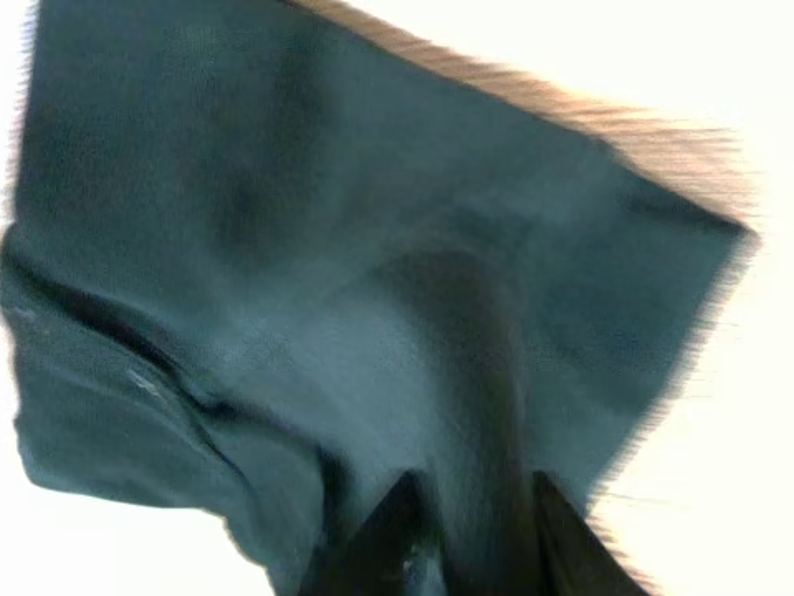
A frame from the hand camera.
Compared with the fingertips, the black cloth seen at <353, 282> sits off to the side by 0.04 metres to the left.
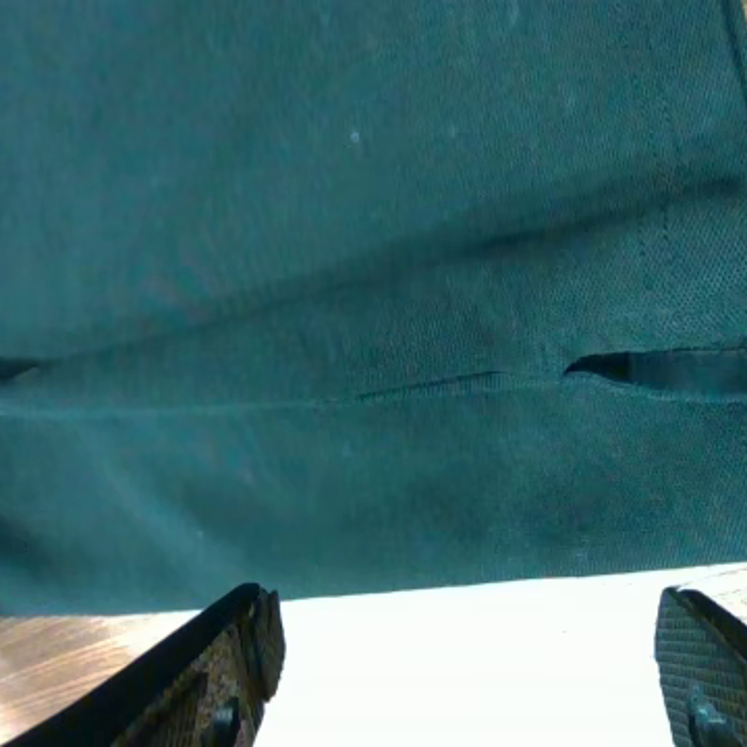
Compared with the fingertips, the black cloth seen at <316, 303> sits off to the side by 0.04 metres to the left.
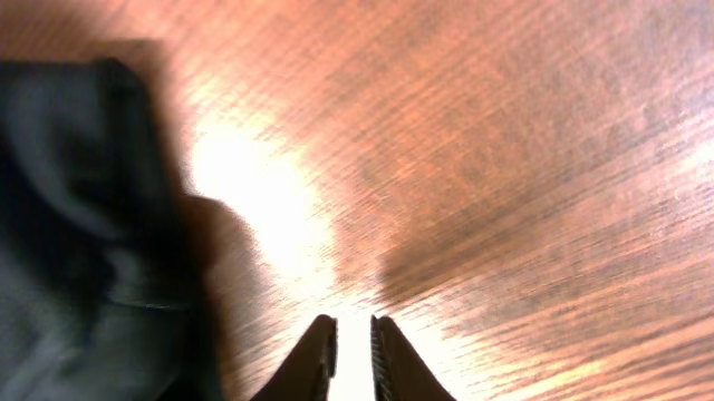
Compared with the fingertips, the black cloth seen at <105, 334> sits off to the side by 0.08 metres to the left.
